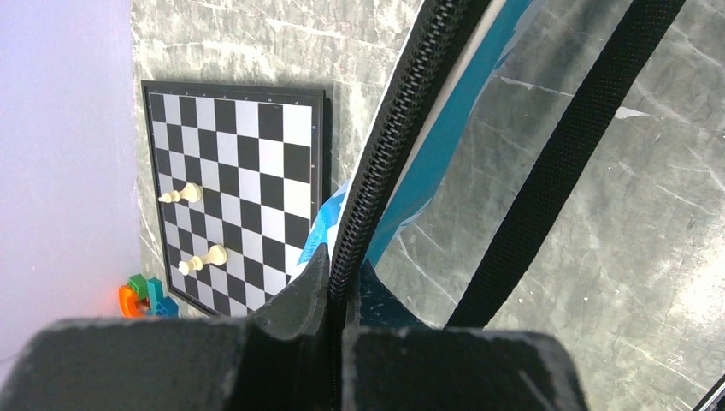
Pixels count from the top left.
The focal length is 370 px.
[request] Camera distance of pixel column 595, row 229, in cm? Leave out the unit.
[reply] 24.4
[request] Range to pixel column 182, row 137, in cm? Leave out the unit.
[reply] 45.9
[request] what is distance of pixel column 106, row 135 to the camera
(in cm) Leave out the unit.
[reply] 54.5
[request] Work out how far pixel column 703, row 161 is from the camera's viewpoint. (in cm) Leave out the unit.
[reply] 20.6
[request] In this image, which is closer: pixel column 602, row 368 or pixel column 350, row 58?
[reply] pixel column 602, row 368
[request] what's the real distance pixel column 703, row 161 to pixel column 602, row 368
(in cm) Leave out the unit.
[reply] 15.3
